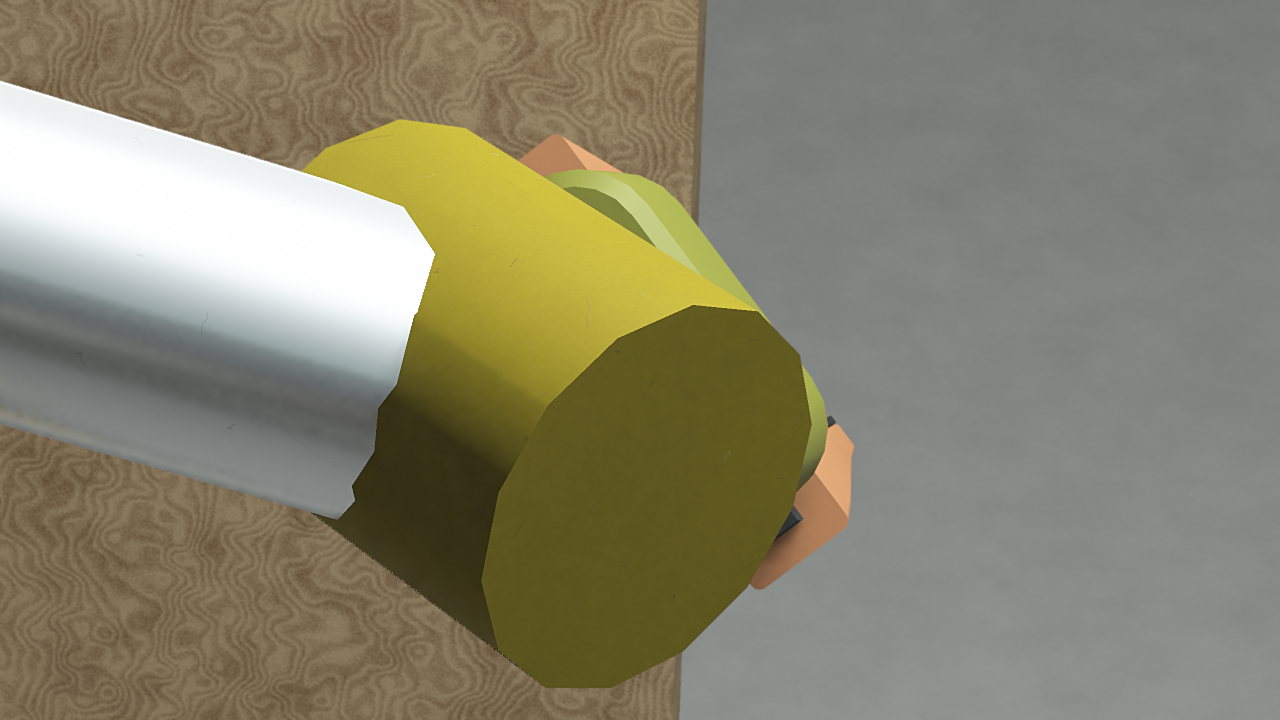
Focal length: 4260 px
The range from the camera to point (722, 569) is 701 mm.
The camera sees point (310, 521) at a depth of 2213 mm.
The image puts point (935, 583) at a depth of 2720 mm.
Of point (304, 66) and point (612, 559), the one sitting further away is point (304, 66).
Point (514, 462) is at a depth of 655 mm.
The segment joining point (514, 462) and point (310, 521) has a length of 1567 mm.
